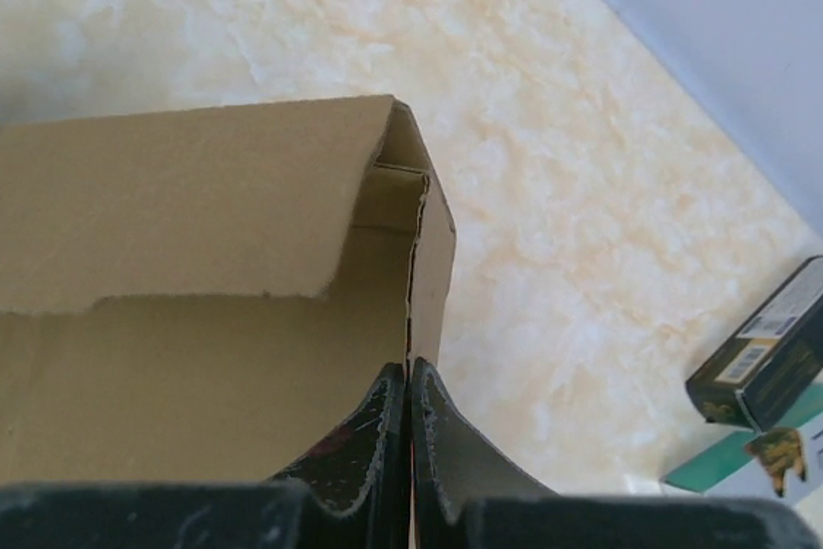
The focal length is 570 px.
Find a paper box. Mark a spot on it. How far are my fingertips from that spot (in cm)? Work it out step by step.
Where the fingertips would meet: at (408, 374), depth ≈ 14.9 cm
Paper box: at (784, 463), depth ≈ 41.0 cm
Forward = object depth − fingertip depth = 41.0 − 14.9 = 26.1 cm
Right of the fingertips ≈ 26.6 cm
Down from the fingertips ≈ 10.1 cm
Straight-line distance = √(forward² + right² + down²) = √(26.1² + 26.6² + 10.1²) = 38.6 cm
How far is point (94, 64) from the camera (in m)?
0.298
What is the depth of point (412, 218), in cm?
19.3
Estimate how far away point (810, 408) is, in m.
0.444
